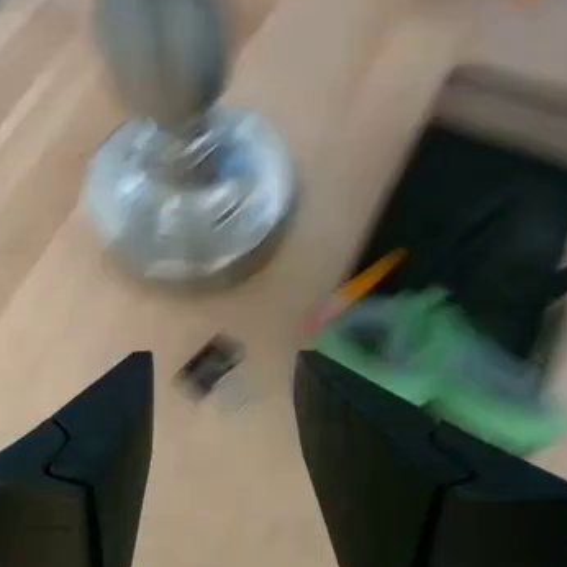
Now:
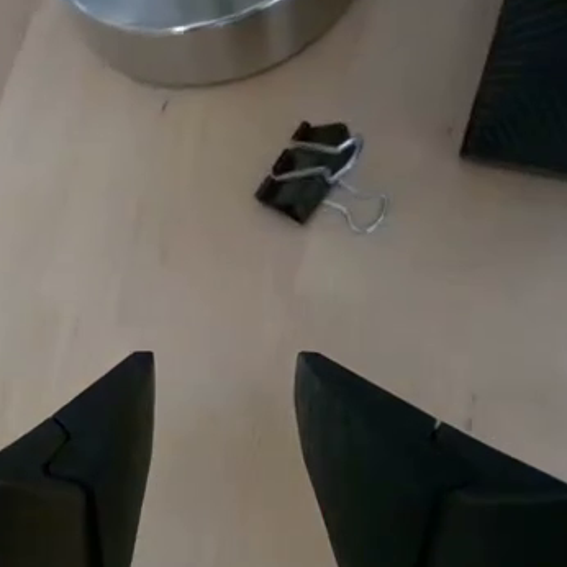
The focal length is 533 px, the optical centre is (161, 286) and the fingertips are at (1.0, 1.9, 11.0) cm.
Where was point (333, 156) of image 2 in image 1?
[220, 368]
